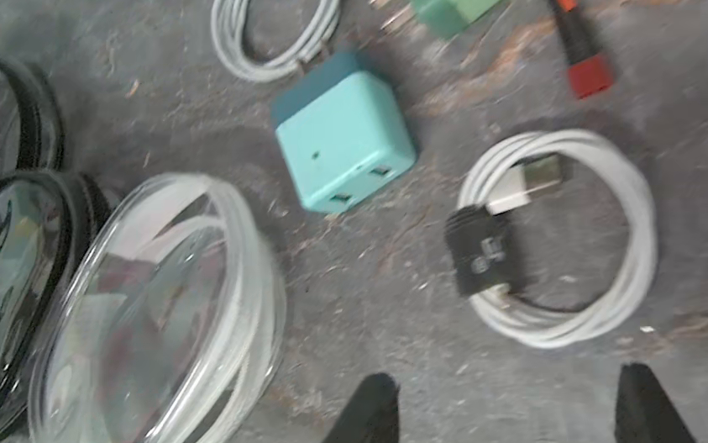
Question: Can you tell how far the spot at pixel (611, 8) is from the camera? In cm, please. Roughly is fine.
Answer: The spot at pixel (611, 8) has a depth from the camera of 18 centimetres.

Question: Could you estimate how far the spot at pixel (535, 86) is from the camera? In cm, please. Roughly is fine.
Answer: The spot at pixel (535, 86) lies at roughly 20 centimetres from the camera.

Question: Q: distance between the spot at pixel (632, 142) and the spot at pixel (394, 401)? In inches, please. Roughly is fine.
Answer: The segment joining the spot at pixel (632, 142) and the spot at pixel (394, 401) has a length of 5 inches.

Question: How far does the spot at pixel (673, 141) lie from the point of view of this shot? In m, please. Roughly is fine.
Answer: The spot at pixel (673, 141) is at a depth of 0.17 metres.

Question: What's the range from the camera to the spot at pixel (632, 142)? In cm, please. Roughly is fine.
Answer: The spot at pixel (632, 142) has a depth from the camera of 17 centimetres.

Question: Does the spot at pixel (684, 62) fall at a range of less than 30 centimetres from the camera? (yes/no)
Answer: Yes.

